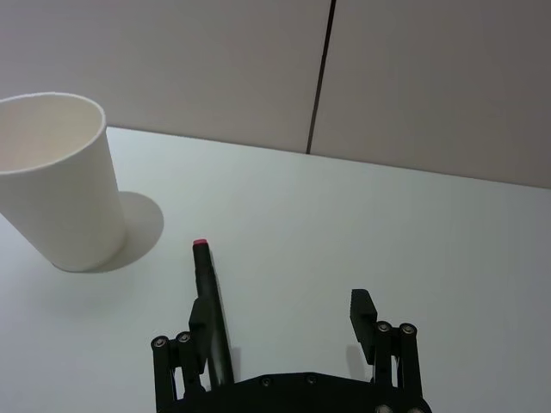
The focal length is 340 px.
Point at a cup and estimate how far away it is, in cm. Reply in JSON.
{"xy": [60, 201], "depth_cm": 20.2}
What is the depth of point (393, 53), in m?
0.29
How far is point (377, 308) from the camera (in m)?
0.26
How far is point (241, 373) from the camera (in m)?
0.22
